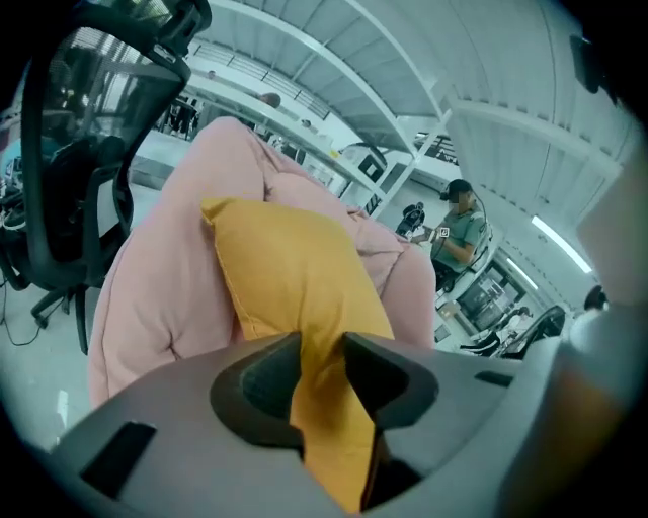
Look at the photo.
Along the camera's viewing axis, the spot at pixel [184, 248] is 118 millimetres out.
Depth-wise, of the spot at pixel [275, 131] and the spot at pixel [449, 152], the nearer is the spot at pixel [275, 131].
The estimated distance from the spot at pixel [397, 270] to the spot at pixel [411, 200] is 4515 millimetres.
